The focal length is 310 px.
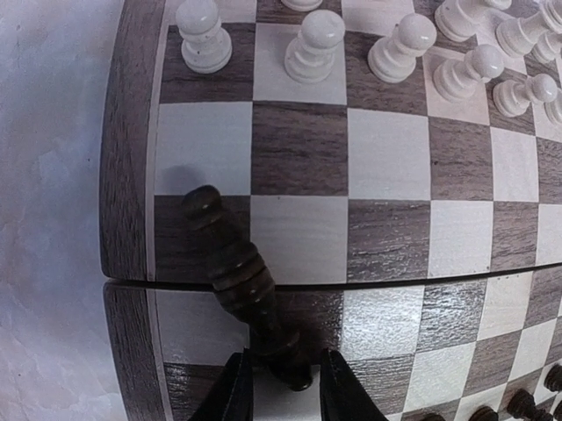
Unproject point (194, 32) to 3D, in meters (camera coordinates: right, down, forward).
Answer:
(-0.023, -0.047, 0.070)

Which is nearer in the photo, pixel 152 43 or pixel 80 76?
pixel 152 43

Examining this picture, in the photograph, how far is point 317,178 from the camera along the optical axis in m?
0.10

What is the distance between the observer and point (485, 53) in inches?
2.86

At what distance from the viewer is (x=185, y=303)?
9.4 centimetres

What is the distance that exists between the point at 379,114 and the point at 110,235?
0.322 feet

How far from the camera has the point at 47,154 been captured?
0.11 metres

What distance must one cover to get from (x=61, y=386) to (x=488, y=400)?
0.716 ft

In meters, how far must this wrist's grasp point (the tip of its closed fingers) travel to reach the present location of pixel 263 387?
0.01

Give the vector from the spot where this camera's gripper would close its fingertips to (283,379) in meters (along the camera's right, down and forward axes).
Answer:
(-0.001, 0.007, 0.001)

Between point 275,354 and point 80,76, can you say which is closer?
point 275,354

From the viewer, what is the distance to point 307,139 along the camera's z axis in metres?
0.10

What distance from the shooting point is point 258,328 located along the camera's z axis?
0.281ft

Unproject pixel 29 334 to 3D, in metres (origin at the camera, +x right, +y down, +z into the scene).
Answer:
(-0.131, 0.064, 0.114)

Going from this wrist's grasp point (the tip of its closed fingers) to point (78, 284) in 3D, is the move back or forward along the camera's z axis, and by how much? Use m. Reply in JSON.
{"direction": "forward", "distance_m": 0.022}

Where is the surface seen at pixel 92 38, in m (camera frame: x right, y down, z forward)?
(-0.089, -0.082, 0.112)

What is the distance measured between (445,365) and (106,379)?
0.504ft

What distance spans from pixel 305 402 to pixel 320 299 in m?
0.04

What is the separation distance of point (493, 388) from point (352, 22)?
0.561 feet

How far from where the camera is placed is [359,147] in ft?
0.32

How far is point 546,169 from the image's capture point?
0.342 ft

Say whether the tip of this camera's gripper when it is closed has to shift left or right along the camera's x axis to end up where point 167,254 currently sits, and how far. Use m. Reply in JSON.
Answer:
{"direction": "left", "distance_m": 0.038}

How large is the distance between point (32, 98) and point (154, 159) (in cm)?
9.2

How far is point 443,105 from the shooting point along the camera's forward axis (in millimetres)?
99
